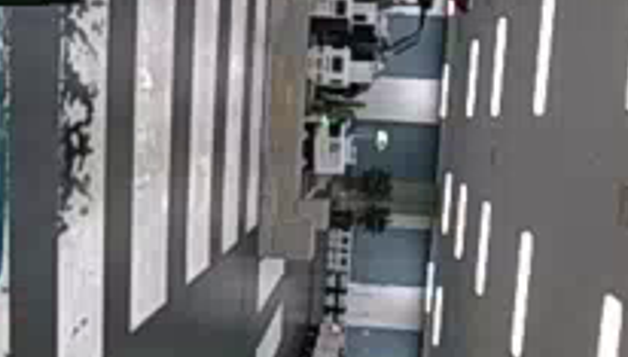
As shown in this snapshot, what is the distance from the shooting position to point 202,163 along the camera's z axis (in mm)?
4384

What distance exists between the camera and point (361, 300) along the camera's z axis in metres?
13.063

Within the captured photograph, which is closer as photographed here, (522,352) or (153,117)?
(153,117)

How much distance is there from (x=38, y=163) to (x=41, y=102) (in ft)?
0.680

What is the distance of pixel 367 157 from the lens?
42.659 feet

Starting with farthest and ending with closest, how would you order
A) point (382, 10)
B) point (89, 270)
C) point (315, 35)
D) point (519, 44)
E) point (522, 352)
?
1. point (382, 10)
2. point (315, 35)
3. point (519, 44)
4. point (522, 352)
5. point (89, 270)

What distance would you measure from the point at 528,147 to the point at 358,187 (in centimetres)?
657.2

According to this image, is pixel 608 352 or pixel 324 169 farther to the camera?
pixel 324 169

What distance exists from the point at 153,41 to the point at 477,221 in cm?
686.4

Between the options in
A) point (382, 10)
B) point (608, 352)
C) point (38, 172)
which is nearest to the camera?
point (38, 172)

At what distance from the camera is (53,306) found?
95.63 inches

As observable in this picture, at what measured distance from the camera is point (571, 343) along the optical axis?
4.801 metres

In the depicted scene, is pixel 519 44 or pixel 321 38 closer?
pixel 519 44

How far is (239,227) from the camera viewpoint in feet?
18.481

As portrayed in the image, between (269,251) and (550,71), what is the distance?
128.00 inches

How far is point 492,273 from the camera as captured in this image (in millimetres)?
7883

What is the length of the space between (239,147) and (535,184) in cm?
286.1

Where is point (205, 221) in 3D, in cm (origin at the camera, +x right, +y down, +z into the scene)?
(-73.4, 29.5, 453.6)

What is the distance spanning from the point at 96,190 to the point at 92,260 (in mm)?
292

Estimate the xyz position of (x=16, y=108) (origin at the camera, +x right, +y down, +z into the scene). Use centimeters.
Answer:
(-93.6, -22.0, 211.5)

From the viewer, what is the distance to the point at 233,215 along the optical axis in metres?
5.419

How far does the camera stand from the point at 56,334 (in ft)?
8.064

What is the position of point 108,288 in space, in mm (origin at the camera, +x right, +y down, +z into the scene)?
(-906, 487, 2929)
